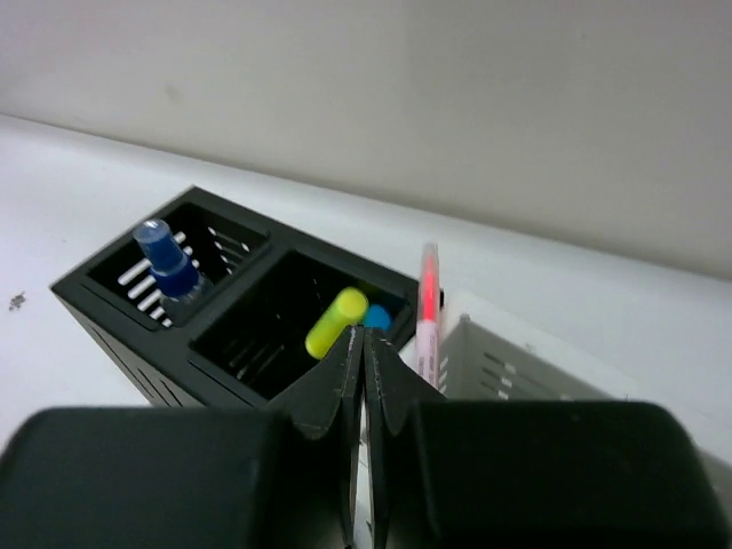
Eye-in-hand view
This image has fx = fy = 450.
Estimate how far from the lens the spot at pixel (446, 30) is. 34.1 cm.
So how far away from us is the white box at (515, 365) in this picture? 20.1 cm.
Of the spot at pixel (605, 125) and the spot at pixel (272, 109), which lies nearer to the camera? The spot at pixel (605, 125).
